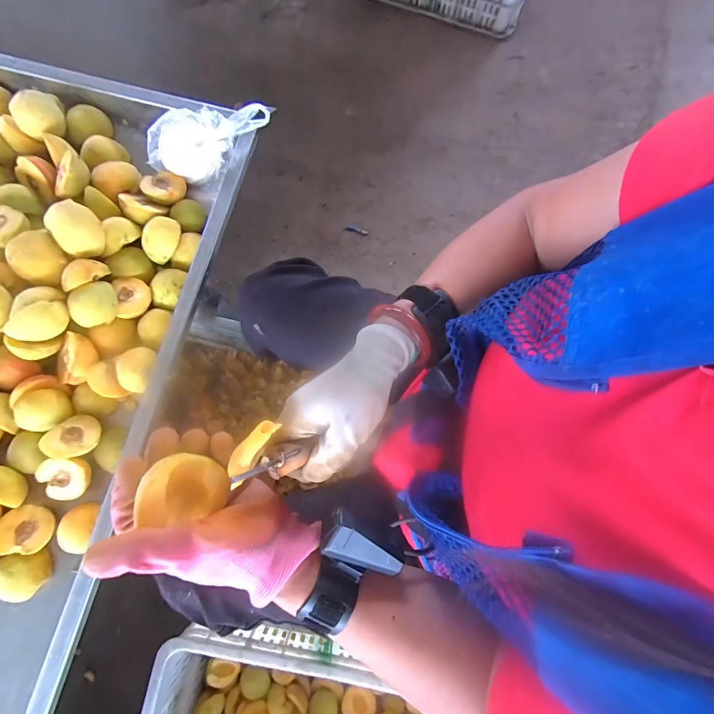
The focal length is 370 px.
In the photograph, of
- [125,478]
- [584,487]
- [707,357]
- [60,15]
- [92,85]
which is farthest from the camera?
[60,15]

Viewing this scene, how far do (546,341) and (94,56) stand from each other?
2.28 meters

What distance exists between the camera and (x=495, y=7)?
1.21 m

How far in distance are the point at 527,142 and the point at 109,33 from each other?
1774mm

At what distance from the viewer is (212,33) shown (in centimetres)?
119.3

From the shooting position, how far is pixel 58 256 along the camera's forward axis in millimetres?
480

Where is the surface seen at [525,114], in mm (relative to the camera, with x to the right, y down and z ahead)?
(532, -767, 1159)

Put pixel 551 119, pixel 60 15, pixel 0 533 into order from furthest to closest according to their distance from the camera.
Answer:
pixel 60 15 → pixel 551 119 → pixel 0 533

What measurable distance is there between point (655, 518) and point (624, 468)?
0.03m

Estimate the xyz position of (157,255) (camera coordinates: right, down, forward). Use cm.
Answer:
(-28.9, -14.8, 53.3)

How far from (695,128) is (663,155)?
1.9 centimetres

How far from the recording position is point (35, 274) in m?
0.47

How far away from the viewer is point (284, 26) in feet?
3.79

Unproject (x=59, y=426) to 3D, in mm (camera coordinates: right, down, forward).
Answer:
(-383, 89, 473)

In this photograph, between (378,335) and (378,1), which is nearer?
(378,335)

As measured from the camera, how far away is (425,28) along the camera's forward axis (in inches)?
51.14

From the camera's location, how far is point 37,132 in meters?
0.54

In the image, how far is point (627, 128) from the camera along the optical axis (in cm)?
113.5

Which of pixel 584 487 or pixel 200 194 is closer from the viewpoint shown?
pixel 584 487

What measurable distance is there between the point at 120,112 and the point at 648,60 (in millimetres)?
1639

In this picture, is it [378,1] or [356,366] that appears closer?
[356,366]

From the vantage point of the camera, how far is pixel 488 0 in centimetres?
119.4

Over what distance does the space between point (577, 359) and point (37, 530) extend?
62.5 centimetres
